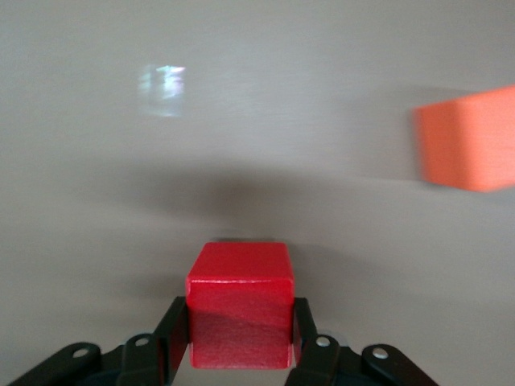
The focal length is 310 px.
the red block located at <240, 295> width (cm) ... 4.8
